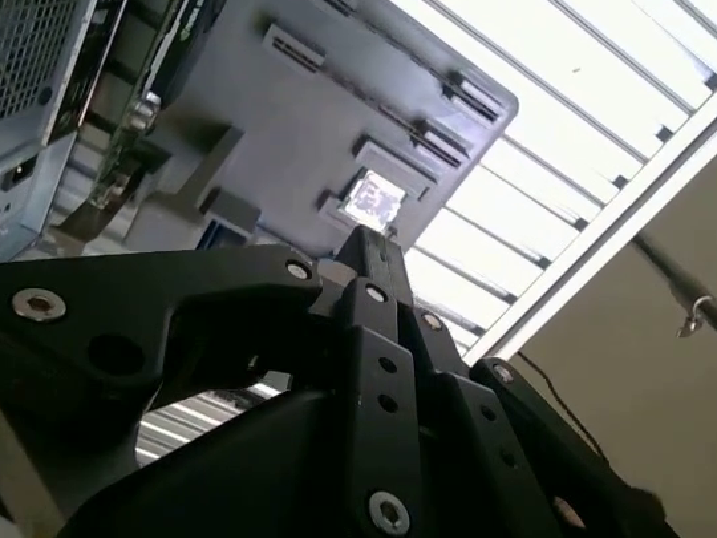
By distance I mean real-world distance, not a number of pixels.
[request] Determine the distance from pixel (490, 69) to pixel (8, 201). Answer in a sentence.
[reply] The straight-line distance between pixel (490, 69) and pixel (8, 201) is 12.7 inches.
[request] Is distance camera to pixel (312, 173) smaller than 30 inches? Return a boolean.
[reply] True
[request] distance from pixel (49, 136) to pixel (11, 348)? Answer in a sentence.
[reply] Going straight from pixel (49, 136) to pixel (11, 348) covers 11.3 inches.
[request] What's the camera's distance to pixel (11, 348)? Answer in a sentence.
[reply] From the viewpoint of this photo, pixel (11, 348) is 2.5 inches away.
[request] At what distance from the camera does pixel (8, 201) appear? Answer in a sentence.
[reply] Pixel (8, 201) has a depth from the camera of 13.3 inches.
